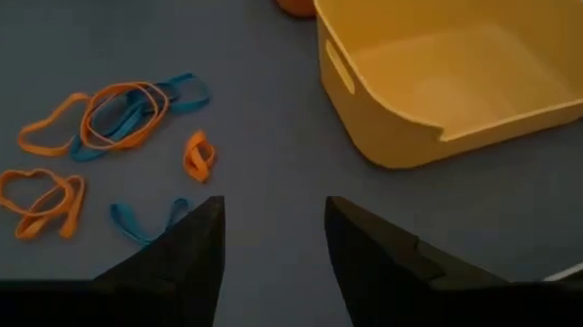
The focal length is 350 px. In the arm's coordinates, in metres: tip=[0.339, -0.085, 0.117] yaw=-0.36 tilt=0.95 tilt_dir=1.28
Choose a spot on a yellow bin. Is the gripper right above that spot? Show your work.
Yellow bin: at (452, 31)
Where the gripper would land: (283, 291)
Gap right in the image ~ 0.166 m
Gap up in the image ~ 0.217 m
Image right, in the arm's axes = (cos(yaw), sin(yaw)) = (cos(-0.36), sin(-0.36)) = (0.936, -0.352)
Image up, in the arm's axes = (-sin(yaw), cos(yaw)) = (0.352, 0.936)
Move = gap right * image right + gap up * image up = 0.166 * (0.936, -0.352) + 0.217 * (0.352, 0.936) = (0.232, 0.145) m
Goal = tip + move = (0.339, -0.085) + (0.232, 0.145) = (0.571, 0.060) m
Distance to move = sqrt(0.232**2 + 0.145**2) = 0.274 m
Lined up (within 0.02 m)? 0.274 >= 0.02, so no
